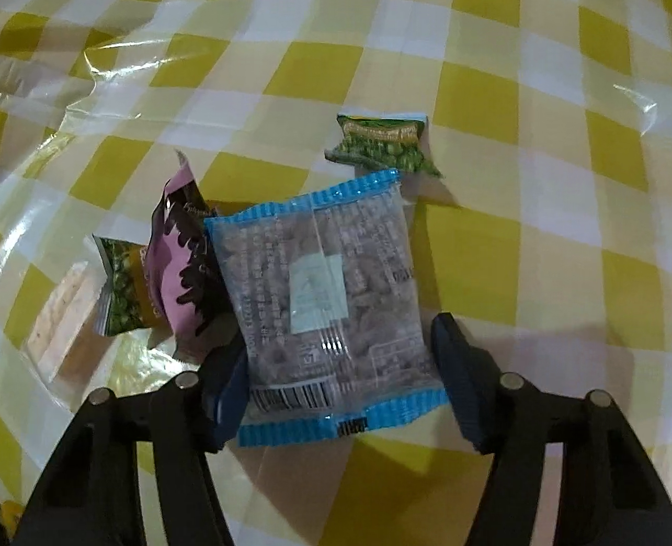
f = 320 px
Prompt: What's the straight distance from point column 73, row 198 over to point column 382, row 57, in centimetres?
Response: 24.3 centimetres

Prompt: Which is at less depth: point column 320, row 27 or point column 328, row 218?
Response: Point column 328, row 218

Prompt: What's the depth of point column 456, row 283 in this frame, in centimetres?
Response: 13.1 centimetres

